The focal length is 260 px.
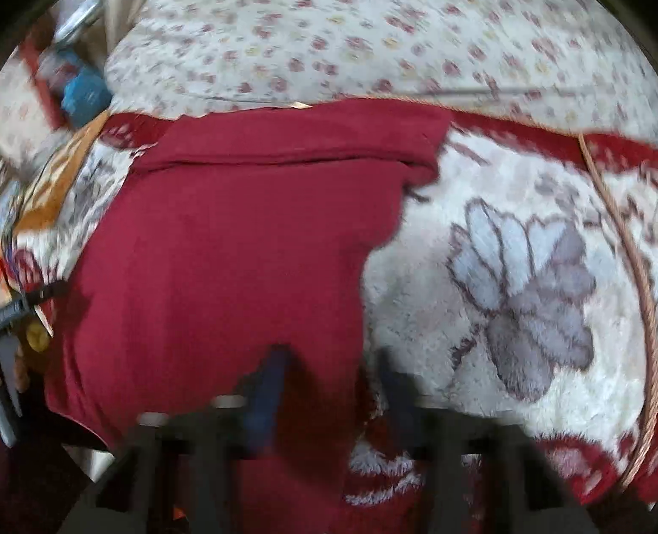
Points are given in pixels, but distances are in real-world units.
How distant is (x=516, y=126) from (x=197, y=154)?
0.44 meters

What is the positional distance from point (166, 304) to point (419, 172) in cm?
19.7

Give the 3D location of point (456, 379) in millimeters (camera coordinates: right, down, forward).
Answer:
(65, 56, 112)

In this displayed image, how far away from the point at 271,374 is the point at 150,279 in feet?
0.46

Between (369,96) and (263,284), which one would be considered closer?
(263,284)

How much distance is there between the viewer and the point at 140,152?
0.43 m

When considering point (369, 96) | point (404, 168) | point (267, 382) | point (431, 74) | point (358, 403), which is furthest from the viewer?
point (369, 96)

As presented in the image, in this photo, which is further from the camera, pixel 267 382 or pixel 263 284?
pixel 263 284

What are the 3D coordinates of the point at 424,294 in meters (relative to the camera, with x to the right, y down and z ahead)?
(0.052, 0.015, 0.135)

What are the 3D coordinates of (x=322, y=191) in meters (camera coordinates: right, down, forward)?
(-0.004, -0.051, 0.173)

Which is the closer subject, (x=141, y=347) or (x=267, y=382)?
(x=267, y=382)

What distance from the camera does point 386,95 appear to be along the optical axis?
352mm

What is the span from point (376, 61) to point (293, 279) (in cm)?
39.2

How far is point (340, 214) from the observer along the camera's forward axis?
0.16m

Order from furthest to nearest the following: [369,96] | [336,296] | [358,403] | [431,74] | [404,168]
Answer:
1. [369,96]
2. [431,74]
3. [404,168]
4. [336,296]
5. [358,403]

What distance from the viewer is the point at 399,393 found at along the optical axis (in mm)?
83

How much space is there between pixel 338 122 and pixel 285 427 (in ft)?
0.81

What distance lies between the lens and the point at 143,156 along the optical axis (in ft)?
0.91

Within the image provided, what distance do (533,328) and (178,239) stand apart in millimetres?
257

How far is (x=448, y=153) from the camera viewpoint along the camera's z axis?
0.21 m

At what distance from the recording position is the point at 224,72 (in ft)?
1.28

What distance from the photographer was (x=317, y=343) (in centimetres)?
12.7

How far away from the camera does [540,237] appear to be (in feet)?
0.47
